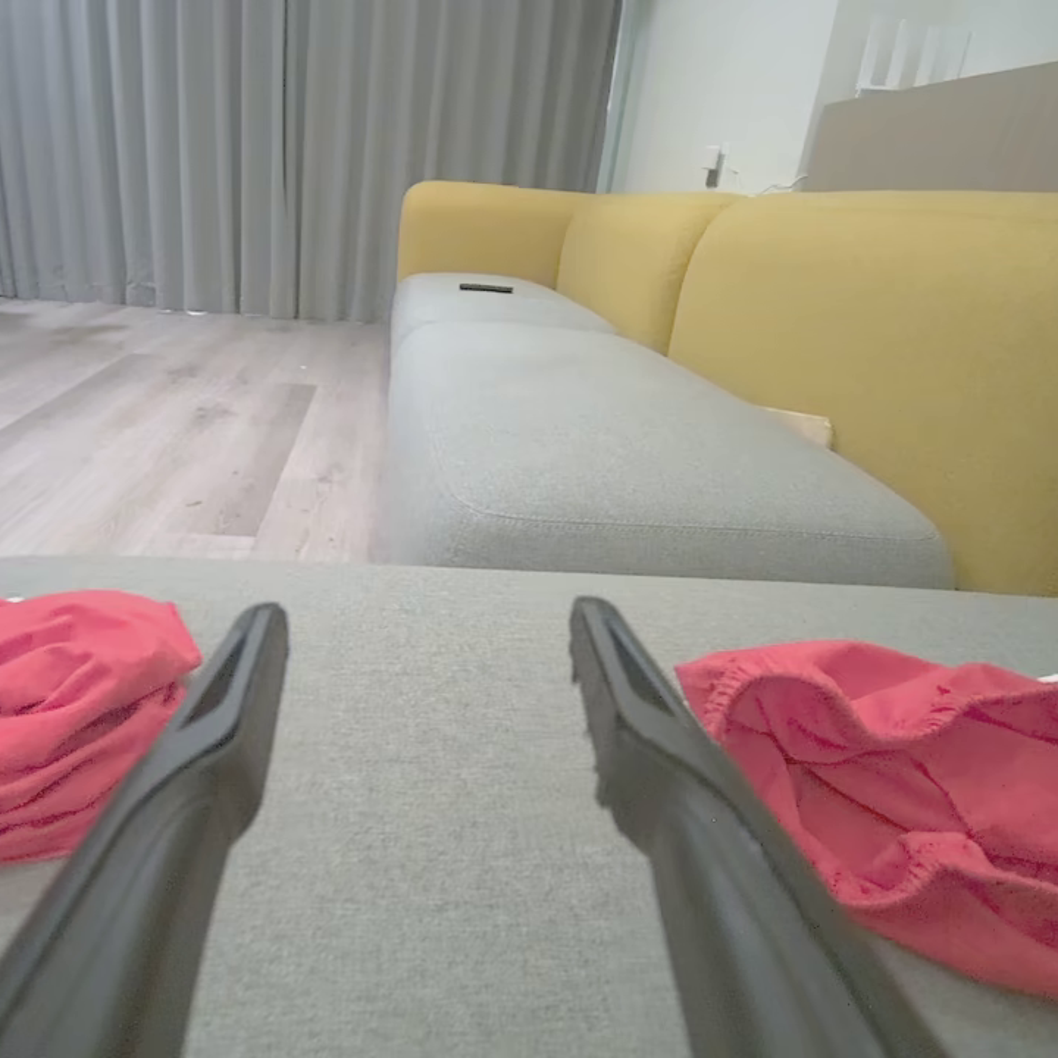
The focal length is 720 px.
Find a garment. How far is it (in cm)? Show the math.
Location: (983, 823)
Edge pixels: (992, 983), (1057, 678)
Apparent size = √((1057 − 992)² + (983 − 678)²) = 312 px
Physical size ≈ 10.7 cm
Distance from the camera = focal length × physical size ÷ apparent size = 720 × 10.7 ÷ 312 = 24.7 cm
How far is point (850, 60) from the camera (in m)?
1.588
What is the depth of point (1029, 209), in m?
0.766
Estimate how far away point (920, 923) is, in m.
0.230
